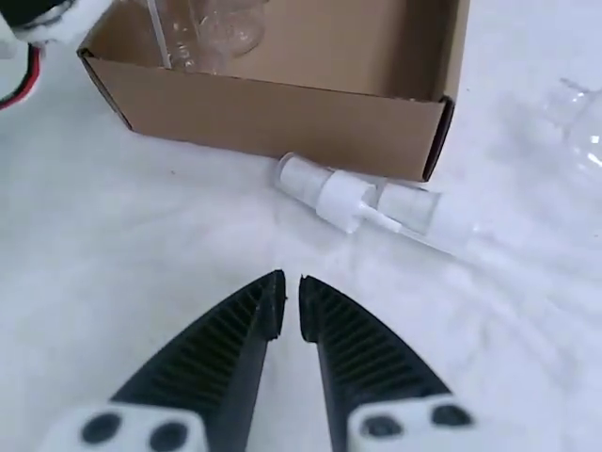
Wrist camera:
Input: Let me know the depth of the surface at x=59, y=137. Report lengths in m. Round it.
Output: 0.22 metres
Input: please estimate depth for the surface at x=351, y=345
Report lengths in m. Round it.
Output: 0.10 metres
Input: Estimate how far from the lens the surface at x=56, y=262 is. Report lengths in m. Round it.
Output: 0.19 metres
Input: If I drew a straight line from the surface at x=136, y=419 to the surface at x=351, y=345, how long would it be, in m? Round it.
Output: 0.05 metres
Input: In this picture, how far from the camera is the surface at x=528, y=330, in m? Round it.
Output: 0.17 metres
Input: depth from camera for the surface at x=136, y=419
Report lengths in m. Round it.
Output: 0.07 metres
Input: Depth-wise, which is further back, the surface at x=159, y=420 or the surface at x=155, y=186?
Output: the surface at x=155, y=186
